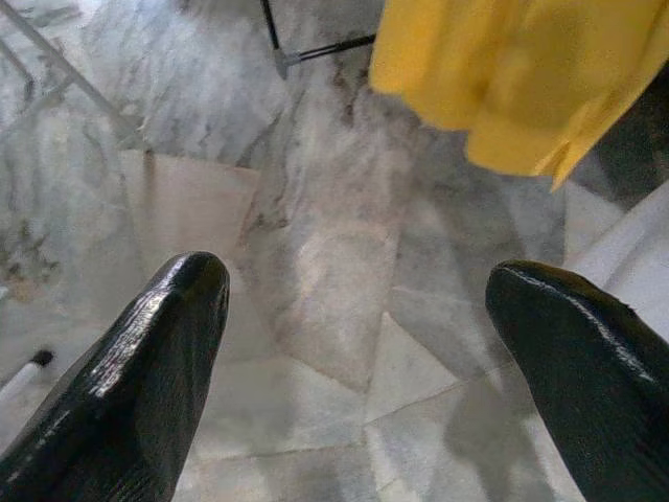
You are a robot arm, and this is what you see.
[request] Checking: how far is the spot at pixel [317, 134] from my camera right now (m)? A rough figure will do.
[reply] 0.92
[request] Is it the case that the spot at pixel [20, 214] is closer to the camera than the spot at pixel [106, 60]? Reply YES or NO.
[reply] YES
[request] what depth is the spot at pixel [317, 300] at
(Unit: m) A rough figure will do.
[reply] 0.78
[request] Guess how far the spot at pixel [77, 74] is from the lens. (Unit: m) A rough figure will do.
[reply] 0.79
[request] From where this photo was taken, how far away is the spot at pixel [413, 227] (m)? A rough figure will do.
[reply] 0.82
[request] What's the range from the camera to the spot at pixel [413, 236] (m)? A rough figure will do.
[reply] 0.81
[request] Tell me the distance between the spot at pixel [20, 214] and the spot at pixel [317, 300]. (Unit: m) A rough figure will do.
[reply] 0.66
